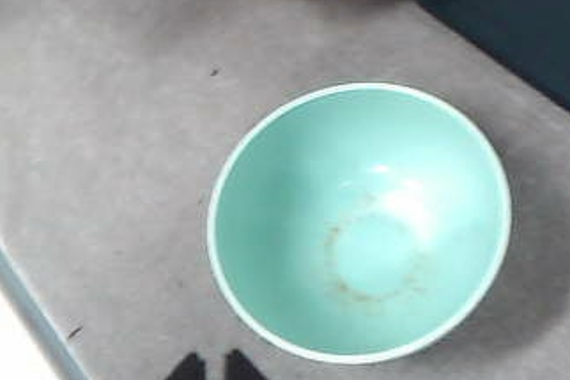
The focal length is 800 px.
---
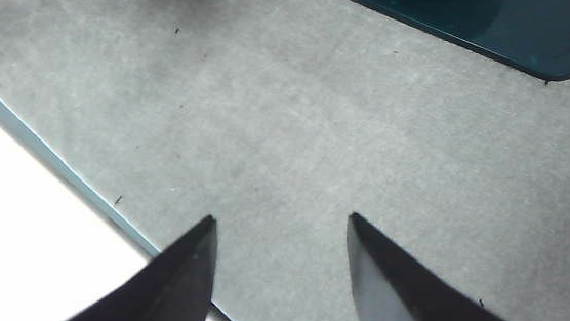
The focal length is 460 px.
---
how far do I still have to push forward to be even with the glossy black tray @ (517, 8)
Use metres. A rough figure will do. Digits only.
0.23

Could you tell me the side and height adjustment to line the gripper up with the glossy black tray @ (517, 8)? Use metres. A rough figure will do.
right by 0.17, up by 0.03

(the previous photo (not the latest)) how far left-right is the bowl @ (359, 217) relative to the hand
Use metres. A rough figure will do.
right by 0.07

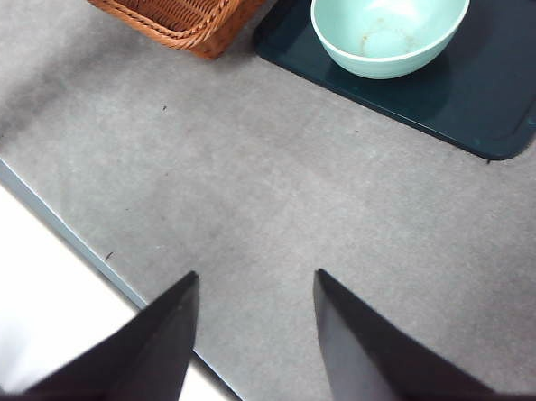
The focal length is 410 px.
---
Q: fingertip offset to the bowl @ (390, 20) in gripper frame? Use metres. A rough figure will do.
right by 0.13, up by 0.08, forward by 0.30

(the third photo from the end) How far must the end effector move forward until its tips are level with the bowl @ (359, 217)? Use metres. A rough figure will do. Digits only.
0.24

